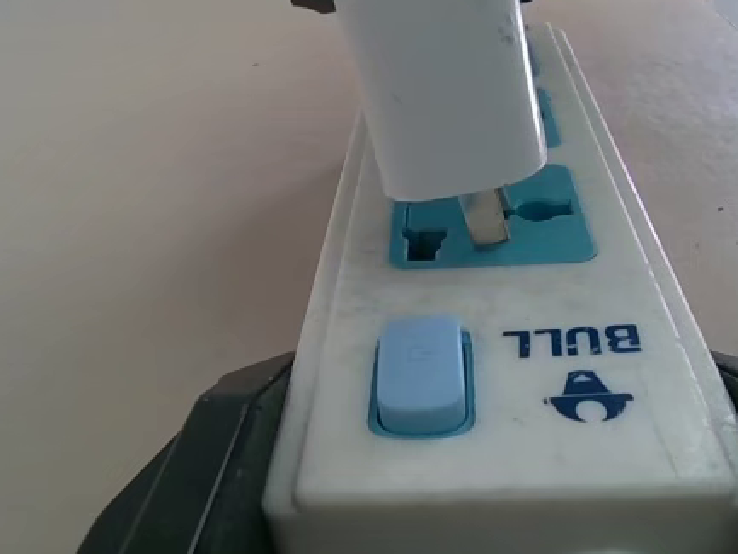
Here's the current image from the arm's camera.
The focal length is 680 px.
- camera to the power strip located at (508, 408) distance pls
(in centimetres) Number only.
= 8.1
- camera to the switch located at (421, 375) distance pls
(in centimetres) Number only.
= 8.3
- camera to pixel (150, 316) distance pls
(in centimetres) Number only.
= 15.9
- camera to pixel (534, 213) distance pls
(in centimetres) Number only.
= 11.9
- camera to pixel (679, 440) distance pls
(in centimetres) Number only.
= 7.3
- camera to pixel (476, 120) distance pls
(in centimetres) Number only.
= 9.5
